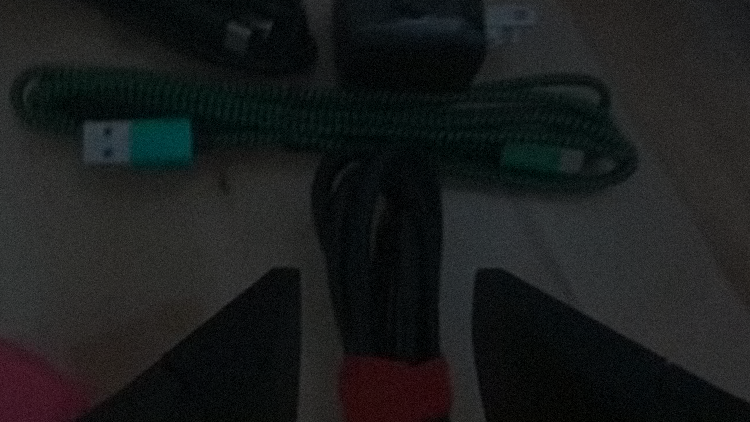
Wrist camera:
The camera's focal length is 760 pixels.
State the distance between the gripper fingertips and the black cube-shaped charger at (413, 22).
Roughly 11.1 centimetres
